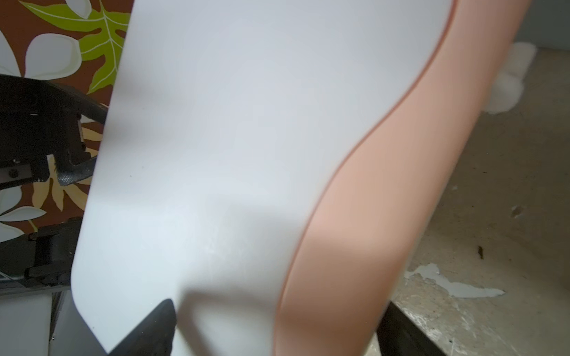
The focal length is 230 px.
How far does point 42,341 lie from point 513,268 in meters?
1.023

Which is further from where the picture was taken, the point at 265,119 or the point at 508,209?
the point at 508,209

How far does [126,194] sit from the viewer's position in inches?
4.31

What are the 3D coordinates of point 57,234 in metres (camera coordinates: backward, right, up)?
(-0.328, -0.339, -0.078)

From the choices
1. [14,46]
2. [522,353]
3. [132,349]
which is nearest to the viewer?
[132,349]

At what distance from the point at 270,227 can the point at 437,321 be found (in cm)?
19.0

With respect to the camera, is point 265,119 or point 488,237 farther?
point 488,237

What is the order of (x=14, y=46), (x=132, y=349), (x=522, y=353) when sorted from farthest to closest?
(x=14, y=46), (x=522, y=353), (x=132, y=349)

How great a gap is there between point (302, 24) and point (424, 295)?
0.210 meters

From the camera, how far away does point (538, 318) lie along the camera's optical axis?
0.160 m

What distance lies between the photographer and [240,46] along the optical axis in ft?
0.249

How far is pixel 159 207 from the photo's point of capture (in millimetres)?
97

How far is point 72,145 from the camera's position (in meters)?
0.155

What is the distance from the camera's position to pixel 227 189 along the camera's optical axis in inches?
3.10

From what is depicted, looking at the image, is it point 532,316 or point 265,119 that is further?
point 532,316

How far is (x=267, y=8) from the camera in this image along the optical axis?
0.071 metres

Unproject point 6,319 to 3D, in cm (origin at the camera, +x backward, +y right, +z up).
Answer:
(-57.0, -72.9, -34.6)

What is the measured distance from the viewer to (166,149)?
9.5 centimetres

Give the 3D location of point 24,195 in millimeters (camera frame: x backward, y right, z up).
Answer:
(-496, -590, -36)

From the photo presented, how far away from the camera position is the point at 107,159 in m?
0.118

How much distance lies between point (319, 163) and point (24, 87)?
19.5cm

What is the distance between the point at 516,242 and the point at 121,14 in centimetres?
75.8

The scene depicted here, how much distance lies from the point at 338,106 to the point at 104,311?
0.478ft
